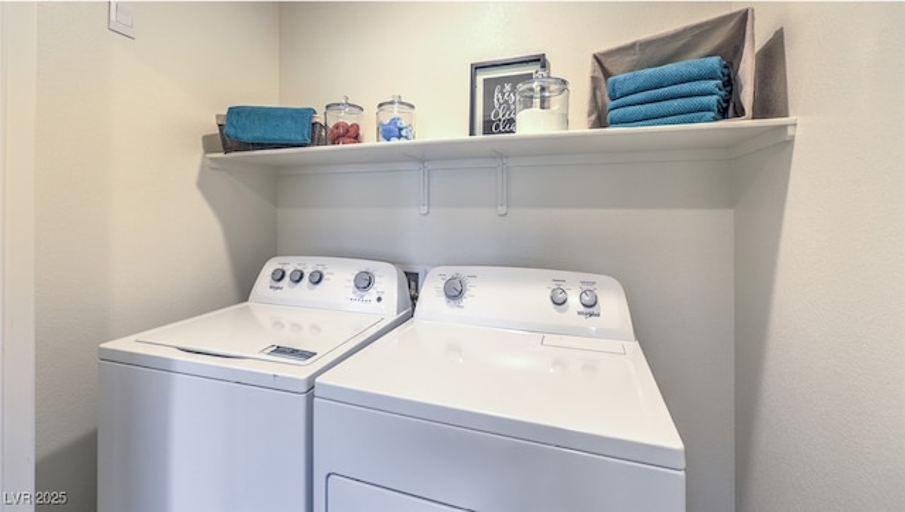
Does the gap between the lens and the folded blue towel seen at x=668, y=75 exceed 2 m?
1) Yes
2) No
2)
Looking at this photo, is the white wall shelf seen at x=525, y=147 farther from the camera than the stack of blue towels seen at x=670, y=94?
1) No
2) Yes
2)
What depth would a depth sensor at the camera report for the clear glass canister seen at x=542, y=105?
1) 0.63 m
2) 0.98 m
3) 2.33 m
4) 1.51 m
4)
